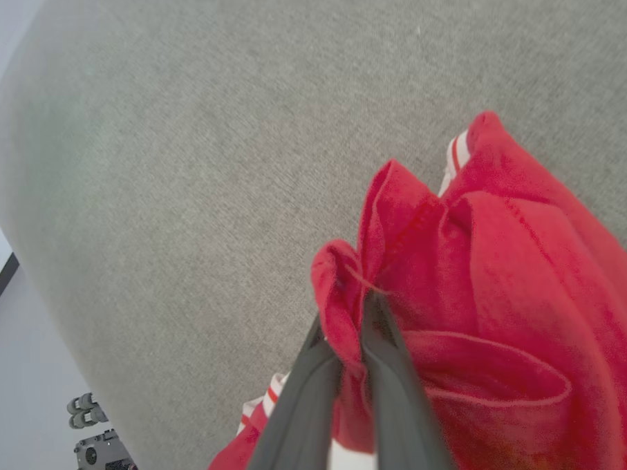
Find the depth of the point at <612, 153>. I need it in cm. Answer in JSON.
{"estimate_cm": 10.8}
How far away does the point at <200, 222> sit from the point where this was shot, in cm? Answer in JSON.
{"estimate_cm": 18.4}
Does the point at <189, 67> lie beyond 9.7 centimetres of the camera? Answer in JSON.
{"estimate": true}
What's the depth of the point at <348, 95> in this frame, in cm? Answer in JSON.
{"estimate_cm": 15.6}
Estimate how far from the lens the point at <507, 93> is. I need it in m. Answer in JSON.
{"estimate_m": 0.126}
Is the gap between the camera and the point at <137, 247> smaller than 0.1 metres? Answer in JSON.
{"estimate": false}
